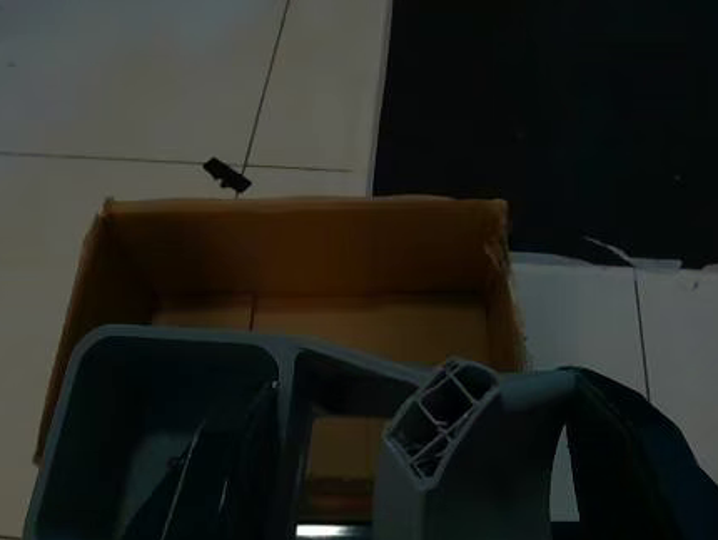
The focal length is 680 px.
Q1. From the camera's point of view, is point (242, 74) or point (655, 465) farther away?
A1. Point (242, 74).

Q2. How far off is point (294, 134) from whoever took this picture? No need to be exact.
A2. 101cm.

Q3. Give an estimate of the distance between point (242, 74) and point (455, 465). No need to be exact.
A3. 108cm.

